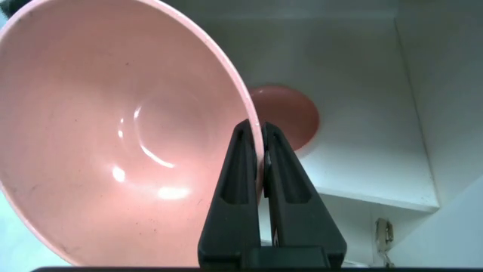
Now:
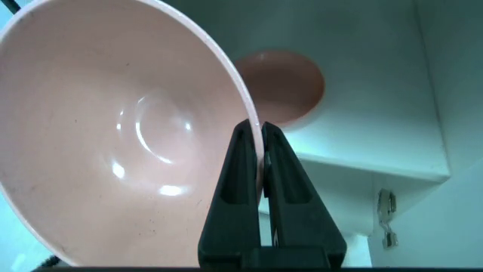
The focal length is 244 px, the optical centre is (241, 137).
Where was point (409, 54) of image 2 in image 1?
[398, 91]
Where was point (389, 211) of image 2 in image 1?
[387, 241]
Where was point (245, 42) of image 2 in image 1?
[248, 77]
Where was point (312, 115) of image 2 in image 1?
[310, 147]
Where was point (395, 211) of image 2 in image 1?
[392, 241]
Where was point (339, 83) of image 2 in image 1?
[335, 117]
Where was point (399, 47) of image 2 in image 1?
[389, 85]
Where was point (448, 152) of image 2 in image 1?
[436, 184]
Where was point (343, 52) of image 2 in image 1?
[337, 88]
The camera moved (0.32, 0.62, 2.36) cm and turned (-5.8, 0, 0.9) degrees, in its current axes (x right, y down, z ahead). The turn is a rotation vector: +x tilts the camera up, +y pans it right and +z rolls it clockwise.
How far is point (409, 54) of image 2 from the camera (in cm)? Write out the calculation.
Match in image 1: (398, 91)
Lens distortion: small
With the camera's turn undone = (398, 91) rotated by (5.8, 0, -0.9) degrees = (401, 62)
Disparity in x = 401 - 409 = -8 px, too small to triangulate
Estimated depth ~ 36.4 cm
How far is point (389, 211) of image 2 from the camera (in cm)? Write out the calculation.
Match in image 1: (387, 241)
Lens distortion: small
With the camera's turn undone = (387, 241) rotated by (5.8, 0, -0.9) degrees = (383, 211)
Disparity in x = 383 - 389 = -6 px, too small to triangulate
Estimated depth ~ 40.7 cm
